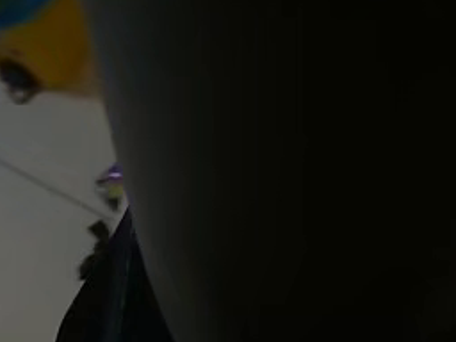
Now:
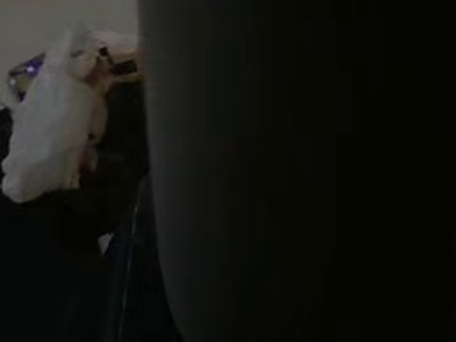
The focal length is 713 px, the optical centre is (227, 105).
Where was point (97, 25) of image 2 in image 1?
hidden
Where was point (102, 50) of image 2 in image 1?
hidden
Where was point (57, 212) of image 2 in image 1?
hidden
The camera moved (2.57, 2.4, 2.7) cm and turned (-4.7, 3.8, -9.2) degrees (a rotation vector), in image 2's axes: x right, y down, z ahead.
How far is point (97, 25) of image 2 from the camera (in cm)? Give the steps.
Same point in image 1: hidden, so can't triangulate
Depth ≈ 81.9 cm
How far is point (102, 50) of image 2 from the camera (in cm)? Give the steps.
Same point in image 1: hidden, so can't triangulate
Depth ≈ 71.2 cm
